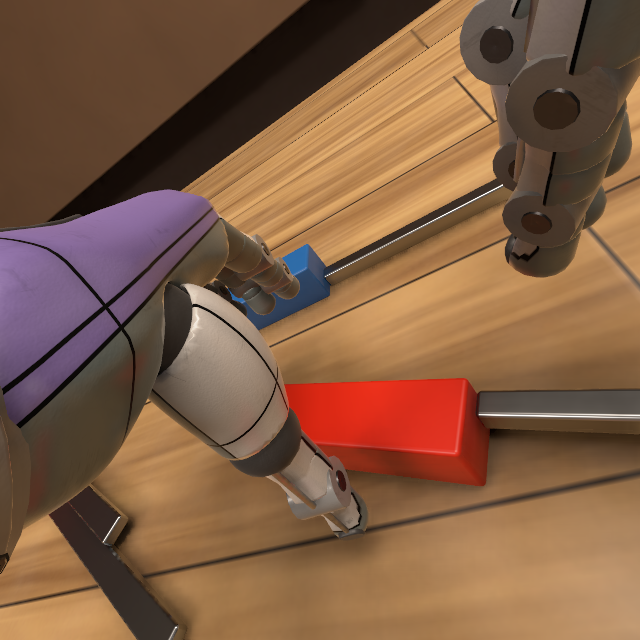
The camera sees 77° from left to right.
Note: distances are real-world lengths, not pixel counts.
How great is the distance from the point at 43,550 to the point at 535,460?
1.154ft

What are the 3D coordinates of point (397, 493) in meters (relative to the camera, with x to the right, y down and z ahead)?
(0.034, 0.076, 0.176)

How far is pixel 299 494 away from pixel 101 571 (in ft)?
0.652

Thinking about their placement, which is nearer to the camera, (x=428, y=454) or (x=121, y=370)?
(x=121, y=370)

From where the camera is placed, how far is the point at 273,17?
139.8 centimetres

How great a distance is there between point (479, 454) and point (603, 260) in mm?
114

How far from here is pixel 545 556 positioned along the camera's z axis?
0.134 meters

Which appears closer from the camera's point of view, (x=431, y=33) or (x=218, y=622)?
(x=218, y=622)

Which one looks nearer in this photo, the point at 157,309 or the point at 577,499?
the point at 157,309

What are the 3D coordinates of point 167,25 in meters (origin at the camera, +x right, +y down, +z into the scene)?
(-0.542, -1.047, 1.417)

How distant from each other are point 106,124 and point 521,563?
6.562 feet

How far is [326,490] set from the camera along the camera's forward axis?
0.417 feet

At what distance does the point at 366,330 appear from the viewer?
25.2 centimetres

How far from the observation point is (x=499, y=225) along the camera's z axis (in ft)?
0.798

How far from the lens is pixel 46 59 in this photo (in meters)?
1.491

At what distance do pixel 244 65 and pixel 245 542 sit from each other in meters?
1.957

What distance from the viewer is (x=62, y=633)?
9.37 inches

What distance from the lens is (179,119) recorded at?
73.63 inches

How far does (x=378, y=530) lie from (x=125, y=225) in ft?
0.505

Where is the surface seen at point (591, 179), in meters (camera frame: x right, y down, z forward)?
(0.048, -0.025, 0.070)

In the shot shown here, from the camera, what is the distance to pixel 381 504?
6.95 inches

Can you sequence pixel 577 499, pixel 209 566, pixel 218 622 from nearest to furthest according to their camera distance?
pixel 577 499 < pixel 218 622 < pixel 209 566

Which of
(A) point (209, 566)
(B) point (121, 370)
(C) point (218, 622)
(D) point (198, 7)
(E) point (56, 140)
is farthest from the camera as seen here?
(E) point (56, 140)
